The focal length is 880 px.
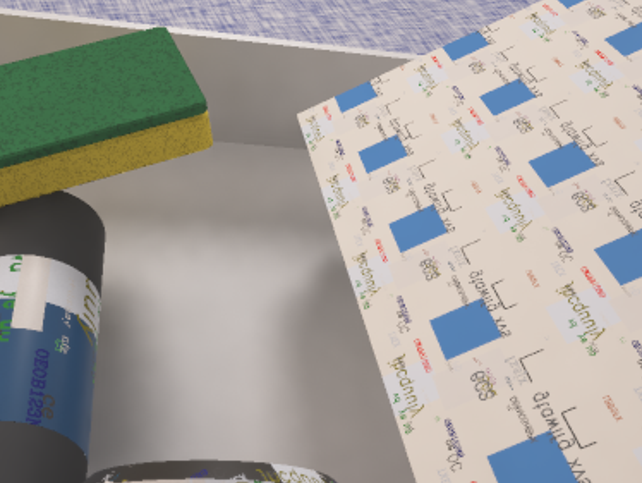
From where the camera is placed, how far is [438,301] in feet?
0.988

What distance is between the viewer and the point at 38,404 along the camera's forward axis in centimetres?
30.7

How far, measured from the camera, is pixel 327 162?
394mm

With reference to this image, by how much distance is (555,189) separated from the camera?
1.048ft

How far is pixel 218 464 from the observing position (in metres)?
0.244

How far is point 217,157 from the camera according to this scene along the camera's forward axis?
503 millimetres

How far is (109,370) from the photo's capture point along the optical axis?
39.1 centimetres

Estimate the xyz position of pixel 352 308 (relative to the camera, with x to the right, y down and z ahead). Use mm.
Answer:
(16, 34, 447)

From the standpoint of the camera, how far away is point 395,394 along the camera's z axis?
0.914 ft

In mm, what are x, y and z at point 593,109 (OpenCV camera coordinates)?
(107, -52, 346)
